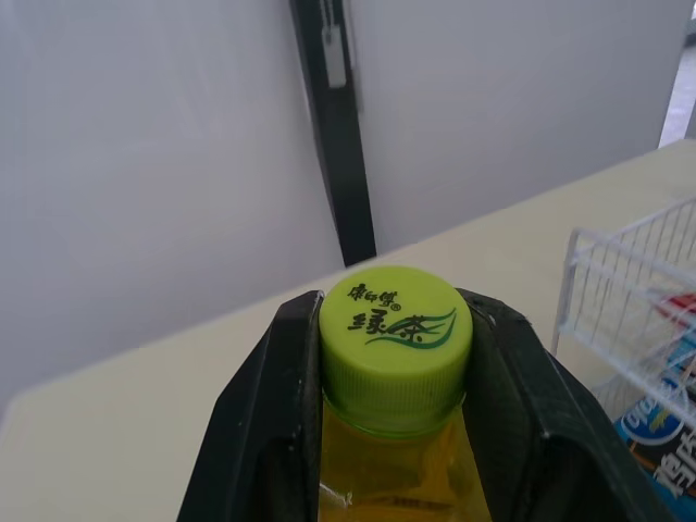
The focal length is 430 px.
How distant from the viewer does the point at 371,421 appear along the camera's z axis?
0.259 ft

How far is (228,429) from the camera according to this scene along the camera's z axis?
0.201ft

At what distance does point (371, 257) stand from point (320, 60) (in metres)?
0.350

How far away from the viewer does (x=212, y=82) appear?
56.4 centimetres

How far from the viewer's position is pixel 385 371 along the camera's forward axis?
0.237 feet

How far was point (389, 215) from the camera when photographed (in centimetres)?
80.5

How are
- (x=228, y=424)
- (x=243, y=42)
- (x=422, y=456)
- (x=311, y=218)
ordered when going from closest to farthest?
(x=228, y=424), (x=422, y=456), (x=243, y=42), (x=311, y=218)

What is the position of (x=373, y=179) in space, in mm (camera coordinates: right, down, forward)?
(42, -144, 755)

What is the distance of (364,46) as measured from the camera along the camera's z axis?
63.4 cm

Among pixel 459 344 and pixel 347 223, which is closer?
pixel 459 344

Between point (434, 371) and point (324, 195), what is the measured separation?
665 mm

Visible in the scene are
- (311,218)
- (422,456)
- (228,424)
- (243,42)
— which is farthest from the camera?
(311,218)

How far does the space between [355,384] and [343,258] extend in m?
0.705

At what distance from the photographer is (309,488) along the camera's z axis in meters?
0.063

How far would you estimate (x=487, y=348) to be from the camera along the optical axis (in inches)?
2.88

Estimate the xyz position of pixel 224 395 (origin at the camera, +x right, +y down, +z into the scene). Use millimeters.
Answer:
(-19, 21, 66)

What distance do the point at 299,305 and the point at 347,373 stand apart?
0.018 meters

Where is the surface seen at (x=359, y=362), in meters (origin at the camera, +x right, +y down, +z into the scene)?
(0.002, 0.017, 0.074)

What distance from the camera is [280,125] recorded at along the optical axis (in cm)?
63.1

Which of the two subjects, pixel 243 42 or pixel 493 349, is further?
pixel 243 42

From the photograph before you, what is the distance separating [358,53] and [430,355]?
0.652 m

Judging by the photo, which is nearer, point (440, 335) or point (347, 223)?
point (440, 335)

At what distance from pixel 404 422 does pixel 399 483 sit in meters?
0.019
